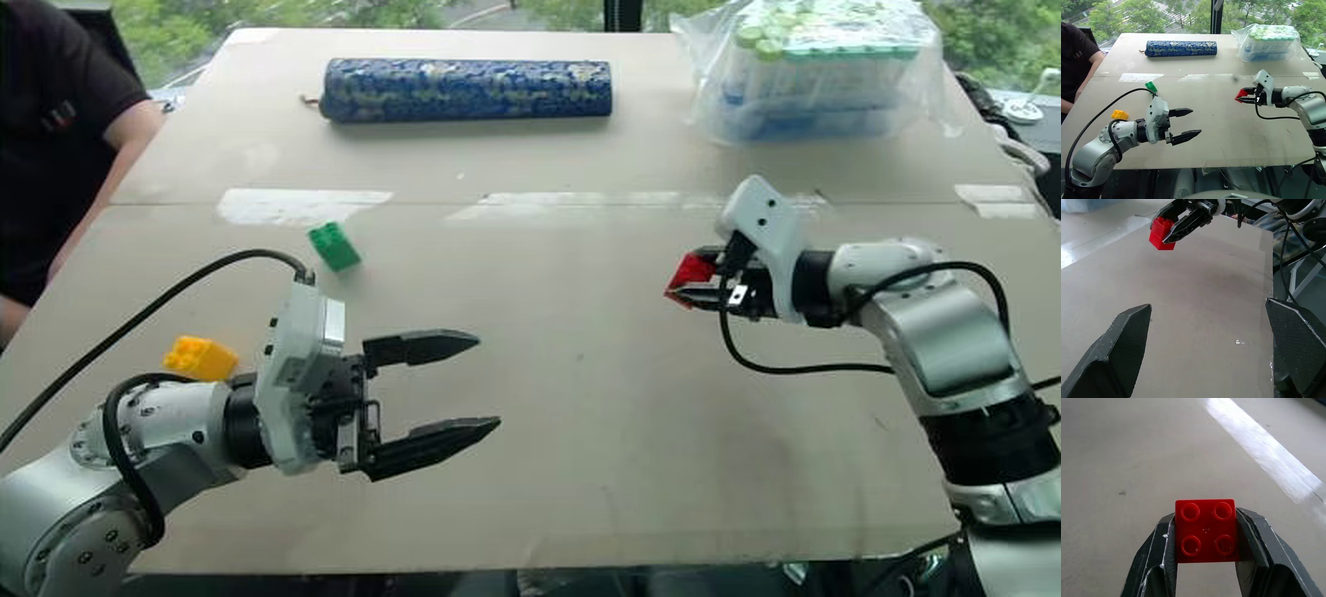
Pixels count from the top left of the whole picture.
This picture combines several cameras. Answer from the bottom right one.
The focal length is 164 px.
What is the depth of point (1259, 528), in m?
0.068
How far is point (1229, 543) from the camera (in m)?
0.078
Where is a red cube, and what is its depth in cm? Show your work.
Position in the image: (1205, 530)
Edges: (1206, 499), (1208, 562)
Size in pixels = sqrt((1208 - 1206)^2 + (562 - 499)^2) = 63 px
Actual size: about 3.1 cm
Depth = focal length * actual size / size in pixels = 164 * 3.1 / 63 = 8.1 cm
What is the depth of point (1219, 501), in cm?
8.5
